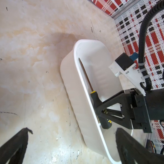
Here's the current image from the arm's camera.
State whether the screwdriver at [95, 99] appears left or right of the gripper.
right
Depth of the screwdriver at [95, 99] from the viewer?
9.3 inches
